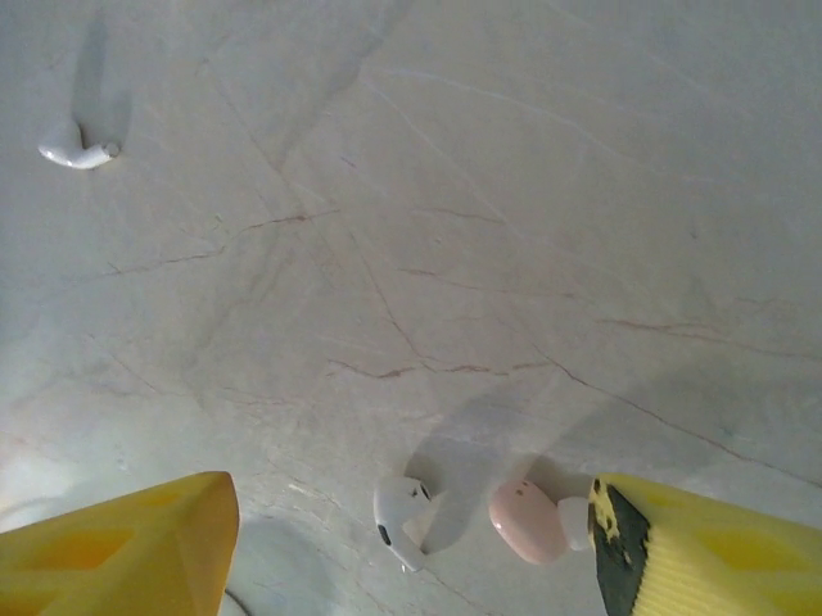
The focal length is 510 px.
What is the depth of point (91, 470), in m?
0.245
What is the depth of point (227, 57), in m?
0.150
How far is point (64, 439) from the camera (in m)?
0.251
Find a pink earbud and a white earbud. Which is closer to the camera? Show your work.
Pink earbud: pixel (529, 520), depth ≈ 12.6 cm
White earbud: pixel (402, 520), depth ≈ 14.7 cm
Compare the depths: 12.6 < 14.7
Closer: pink earbud
